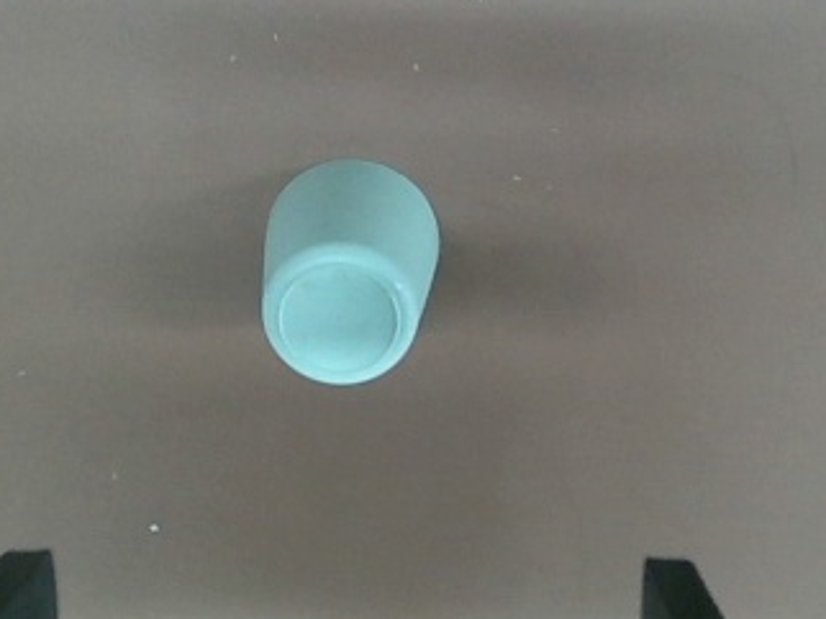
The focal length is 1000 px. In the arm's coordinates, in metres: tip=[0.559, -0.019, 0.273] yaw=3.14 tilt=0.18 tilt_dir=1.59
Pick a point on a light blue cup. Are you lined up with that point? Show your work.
Light blue cup: pixel (352, 240)
Spot straight below the gripper: (388, 175)
Error right in the image: about -0.012 m
Error up in the image: about -0.008 m
Image right, in the arm's axes = (cos(yaw), sin(yaw)) = (cos(3.14), sin(3.14)) = (-1.000, 0.002)
Image up, in the arm's axes = (-sin(yaw), cos(yaw)) = (-0.002, -1.000)
Move = error right * image right + error up * image up = -0.012 * (-1.000, 0.002) + (-0.008) * (-0.002, -1.000) = (0.012, 0.008) m
Target = tip + move = (0.559, -0.019) + (0.012, 0.008) = (0.571, -0.011) m
Length of the move = sqrt(0.012^2 + 0.008^2) = 0.014 m
Lined up (within 0.02 m)? 0.014 < 0.02, so yes
